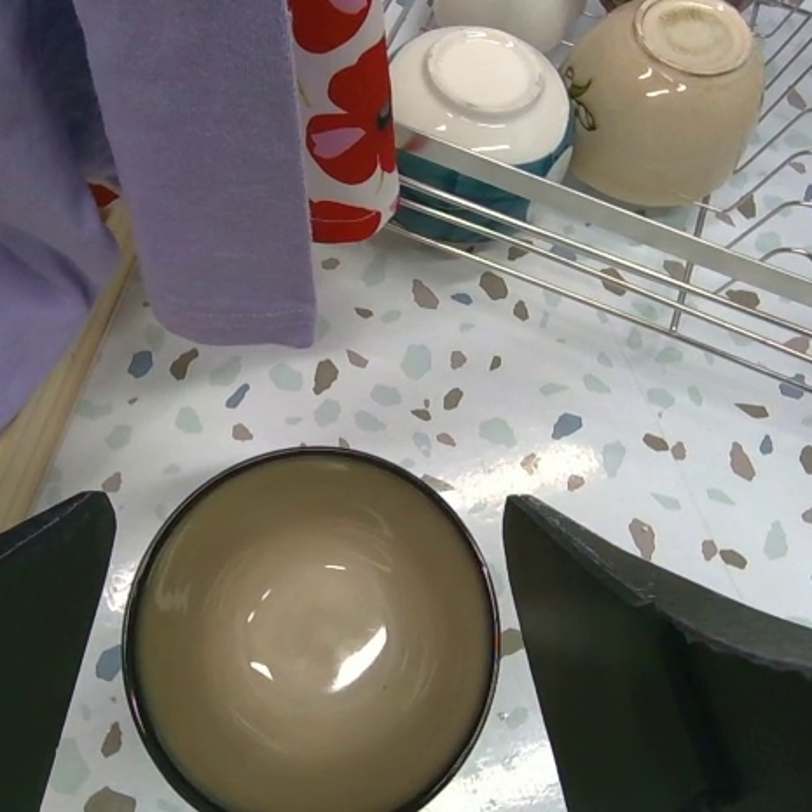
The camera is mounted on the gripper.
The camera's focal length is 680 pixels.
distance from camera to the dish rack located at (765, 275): 269 millimetres
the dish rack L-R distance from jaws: Right by 177 millimetres
